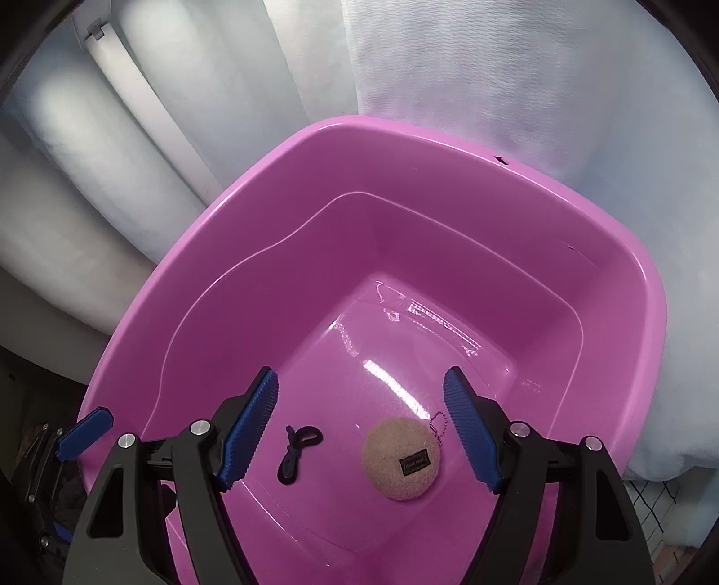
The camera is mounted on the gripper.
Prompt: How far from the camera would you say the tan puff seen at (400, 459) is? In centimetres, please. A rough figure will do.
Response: In camera coordinates, the tan puff seen at (400, 459) has a depth of 20 cm.

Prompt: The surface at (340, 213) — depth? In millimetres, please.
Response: The surface at (340, 213) appears at a camera distance of 229 mm.

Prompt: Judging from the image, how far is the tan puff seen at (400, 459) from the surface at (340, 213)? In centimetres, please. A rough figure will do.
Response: The 3D distance between the tan puff seen at (400, 459) and the surface at (340, 213) comes to 21 cm.

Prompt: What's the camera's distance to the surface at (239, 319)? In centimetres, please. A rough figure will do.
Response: The surface at (239, 319) appears at a camera distance of 21 cm.

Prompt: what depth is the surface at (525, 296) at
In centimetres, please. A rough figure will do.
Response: The surface at (525, 296) appears at a camera distance of 17 cm.

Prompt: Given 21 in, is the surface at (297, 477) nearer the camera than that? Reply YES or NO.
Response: YES

